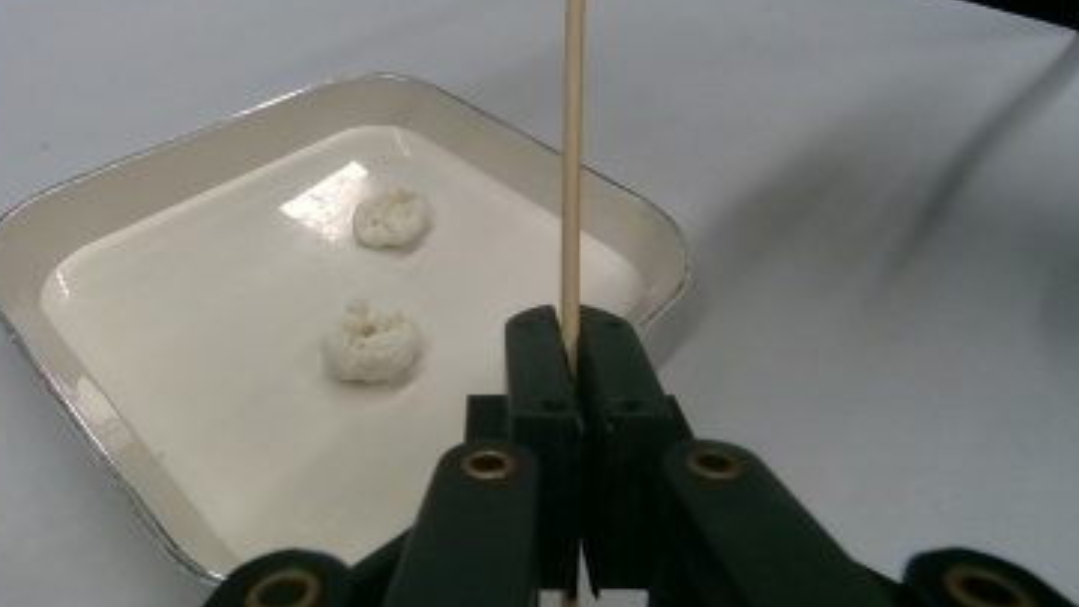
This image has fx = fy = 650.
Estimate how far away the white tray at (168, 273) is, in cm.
18.4
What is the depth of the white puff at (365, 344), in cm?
16.1
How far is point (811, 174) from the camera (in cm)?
24.1
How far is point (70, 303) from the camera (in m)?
0.177
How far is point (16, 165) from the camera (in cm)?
22.1
